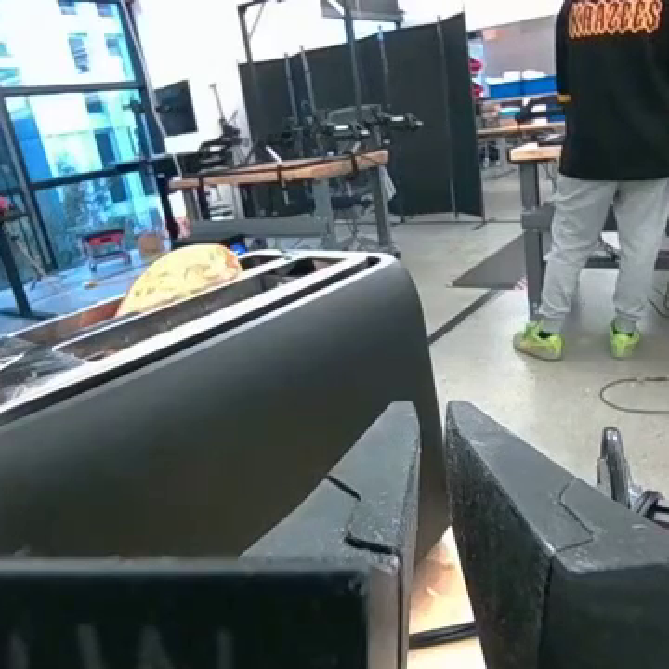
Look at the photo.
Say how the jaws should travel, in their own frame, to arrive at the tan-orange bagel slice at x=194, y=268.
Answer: Left: 4.1 inches, down: 0.8 inches, forward: 7.8 inches
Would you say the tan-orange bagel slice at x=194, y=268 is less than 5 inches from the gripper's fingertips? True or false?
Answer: False
